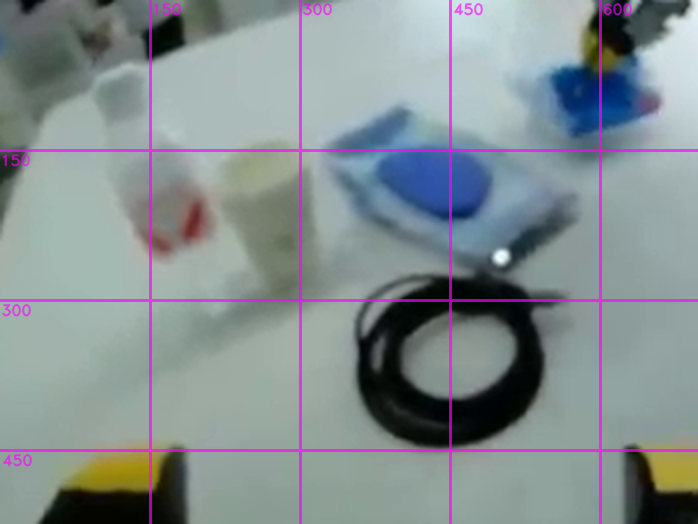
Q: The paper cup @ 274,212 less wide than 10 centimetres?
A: Yes.
